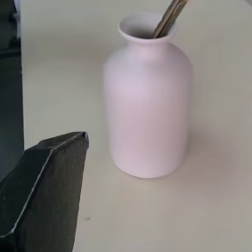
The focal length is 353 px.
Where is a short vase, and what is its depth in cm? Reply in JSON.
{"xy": [146, 96], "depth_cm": 26.9}
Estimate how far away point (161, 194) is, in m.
0.324
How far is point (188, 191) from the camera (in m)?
0.328
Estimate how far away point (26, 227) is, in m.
0.060
